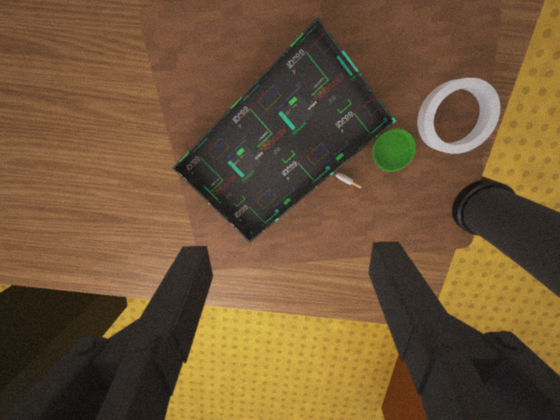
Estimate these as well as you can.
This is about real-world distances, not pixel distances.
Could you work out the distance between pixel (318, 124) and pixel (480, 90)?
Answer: 22.0 cm
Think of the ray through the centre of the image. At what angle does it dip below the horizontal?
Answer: 70°
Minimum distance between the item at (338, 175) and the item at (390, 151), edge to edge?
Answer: 3.9 cm
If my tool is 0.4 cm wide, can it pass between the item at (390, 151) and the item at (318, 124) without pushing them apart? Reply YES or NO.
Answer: YES
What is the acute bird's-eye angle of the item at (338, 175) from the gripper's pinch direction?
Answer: 30°
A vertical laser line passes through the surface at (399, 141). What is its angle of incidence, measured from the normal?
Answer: 0°
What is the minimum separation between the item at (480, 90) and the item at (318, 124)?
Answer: 4.4 cm
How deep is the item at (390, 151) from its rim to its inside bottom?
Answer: 0.8 cm
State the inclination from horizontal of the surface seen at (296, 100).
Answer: 0°
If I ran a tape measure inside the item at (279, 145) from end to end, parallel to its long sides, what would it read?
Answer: 27.7 cm
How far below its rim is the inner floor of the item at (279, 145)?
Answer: 3.4 cm
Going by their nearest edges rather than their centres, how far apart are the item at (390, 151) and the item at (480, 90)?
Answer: 1.3 cm
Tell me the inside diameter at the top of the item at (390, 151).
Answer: 5.9 cm
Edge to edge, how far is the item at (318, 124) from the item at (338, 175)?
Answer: 1.1 cm
